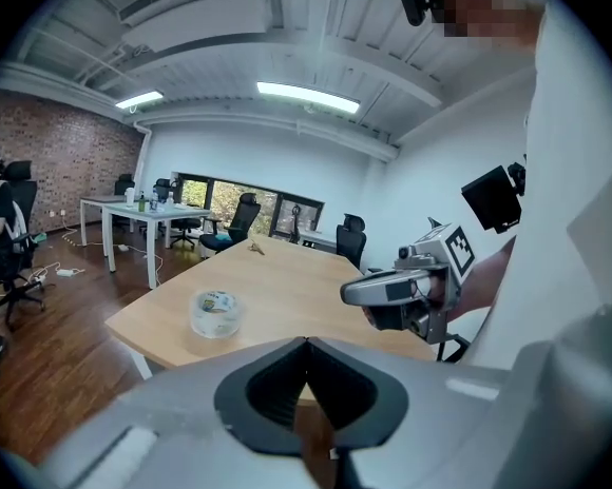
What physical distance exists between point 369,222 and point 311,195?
1.160m

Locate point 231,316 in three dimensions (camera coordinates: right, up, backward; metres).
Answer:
(-0.139, -0.135, -0.264)

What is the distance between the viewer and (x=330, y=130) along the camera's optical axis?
80.96 inches

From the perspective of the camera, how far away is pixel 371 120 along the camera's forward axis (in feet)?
7.158

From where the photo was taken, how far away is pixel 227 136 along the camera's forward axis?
262.4cm

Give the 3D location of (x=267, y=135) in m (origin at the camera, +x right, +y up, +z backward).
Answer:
(-0.703, 2.062, -2.650)

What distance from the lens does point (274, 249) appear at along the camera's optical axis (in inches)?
39.64

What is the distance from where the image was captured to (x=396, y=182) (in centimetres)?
205.5

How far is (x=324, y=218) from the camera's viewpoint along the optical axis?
3.031 metres

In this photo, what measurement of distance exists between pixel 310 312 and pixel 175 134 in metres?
4.374

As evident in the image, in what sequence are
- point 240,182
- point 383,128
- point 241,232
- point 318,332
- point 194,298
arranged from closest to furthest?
point 194,298 < point 318,332 < point 241,232 < point 383,128 < point 240,182

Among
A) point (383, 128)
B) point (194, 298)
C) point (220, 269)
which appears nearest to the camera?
point (194, 298)

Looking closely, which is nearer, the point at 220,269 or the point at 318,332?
the point at 318,332

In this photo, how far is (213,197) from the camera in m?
3.033

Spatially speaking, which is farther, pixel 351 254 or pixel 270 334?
pixel 351 254

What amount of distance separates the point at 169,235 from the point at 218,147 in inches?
76.52

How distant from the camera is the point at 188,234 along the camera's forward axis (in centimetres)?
251.6

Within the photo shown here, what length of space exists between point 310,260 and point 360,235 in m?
0.786

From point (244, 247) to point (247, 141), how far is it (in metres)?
2.777

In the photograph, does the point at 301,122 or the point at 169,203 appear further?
the point at 301,122

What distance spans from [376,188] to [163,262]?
342.3 centimetres

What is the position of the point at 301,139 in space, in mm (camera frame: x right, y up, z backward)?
(-77, 1943, -2677)

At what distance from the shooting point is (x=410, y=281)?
0.171 meters
